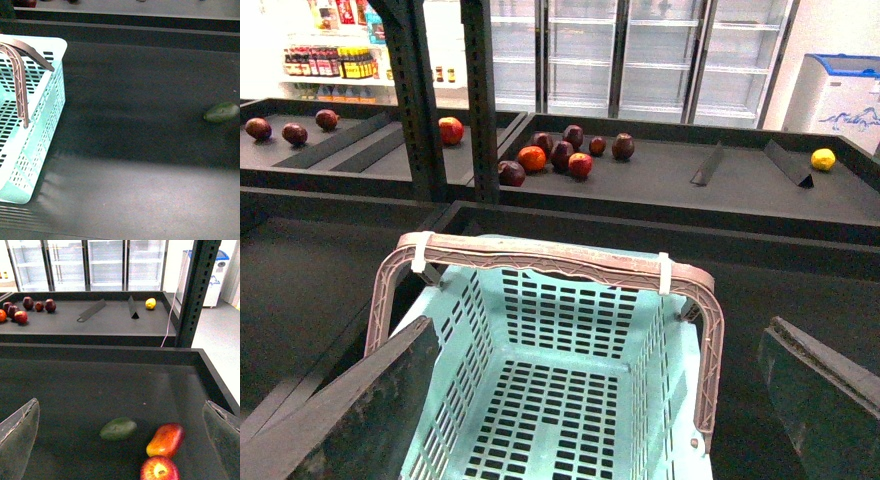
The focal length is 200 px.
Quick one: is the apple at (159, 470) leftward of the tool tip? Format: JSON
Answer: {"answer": false}
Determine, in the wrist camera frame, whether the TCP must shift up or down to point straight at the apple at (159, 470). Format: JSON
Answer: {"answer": "down"}
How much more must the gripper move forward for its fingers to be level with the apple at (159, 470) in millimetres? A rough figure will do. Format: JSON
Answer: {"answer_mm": 159}
